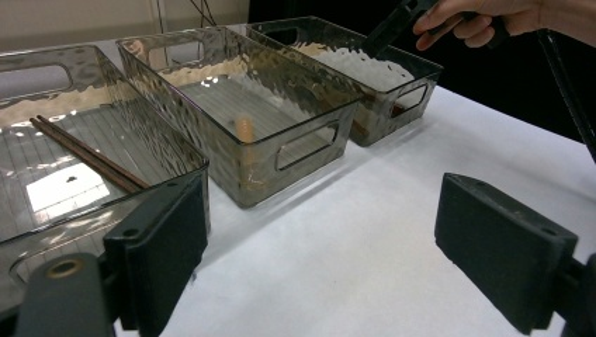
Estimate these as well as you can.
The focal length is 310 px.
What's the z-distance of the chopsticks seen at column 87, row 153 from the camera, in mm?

308 millimetres

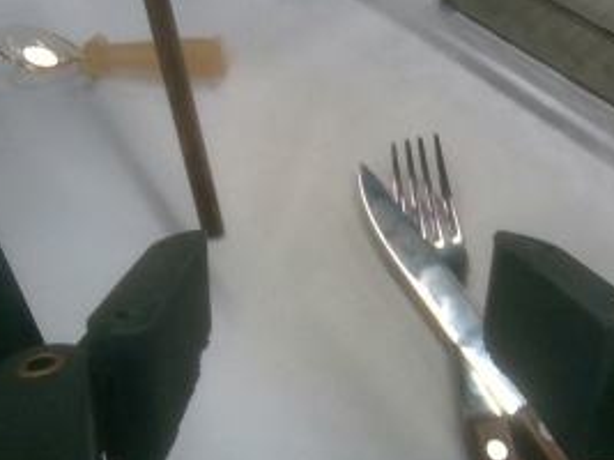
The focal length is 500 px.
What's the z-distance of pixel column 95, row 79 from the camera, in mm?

266 millimetres

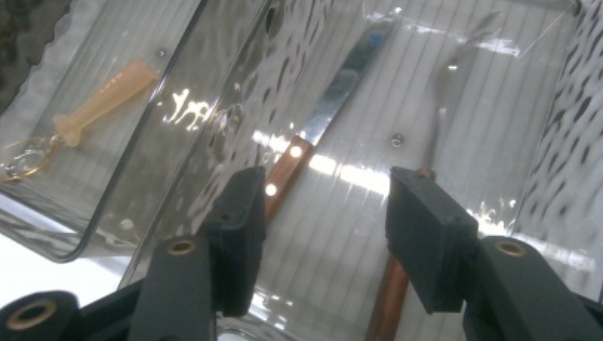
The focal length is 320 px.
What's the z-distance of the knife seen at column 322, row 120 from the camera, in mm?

205 millimetres

